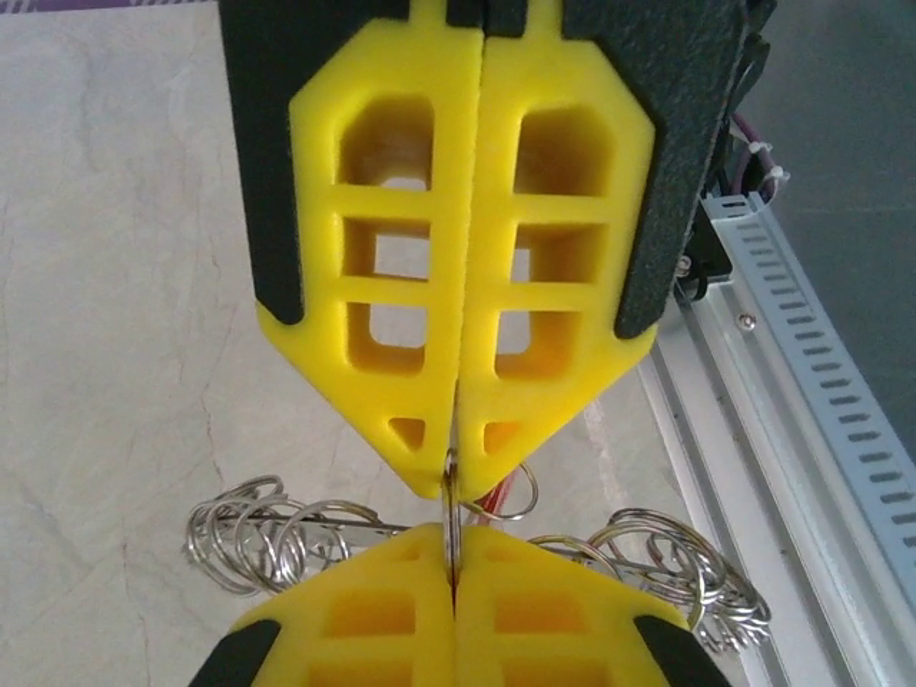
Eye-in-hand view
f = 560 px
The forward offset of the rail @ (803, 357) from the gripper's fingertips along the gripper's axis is 22.5 cm.
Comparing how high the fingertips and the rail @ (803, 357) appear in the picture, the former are lower.
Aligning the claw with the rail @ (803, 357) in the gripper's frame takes 20.9 cm to the right and 7.9 cm down.
